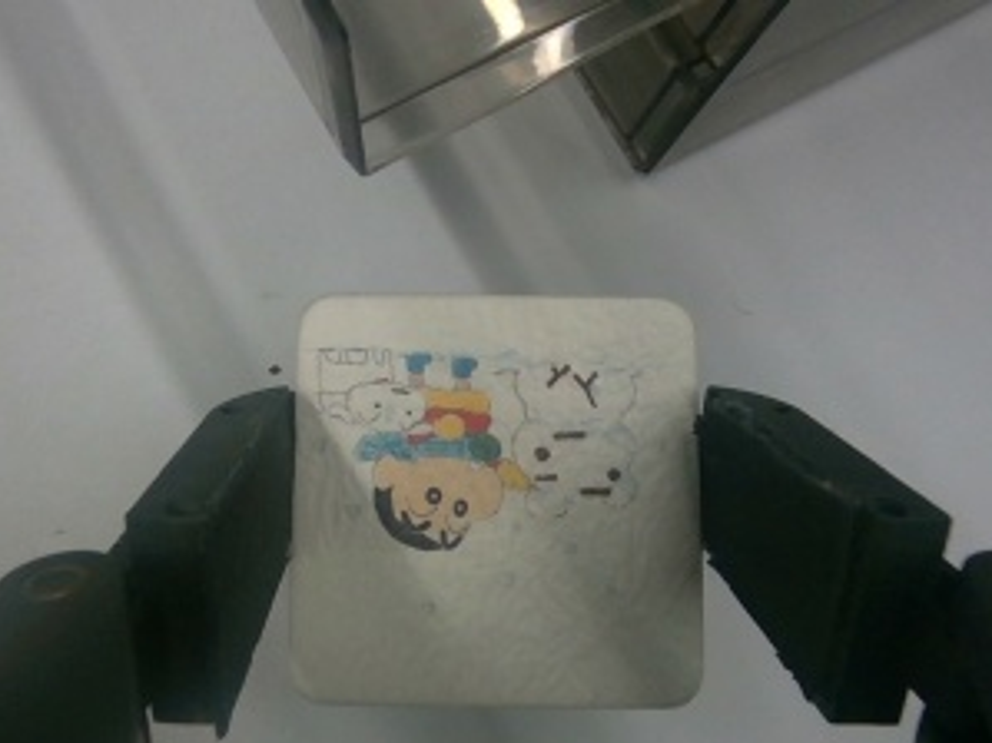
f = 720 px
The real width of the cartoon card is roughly 49 mm.
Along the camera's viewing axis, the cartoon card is 87 mm out.
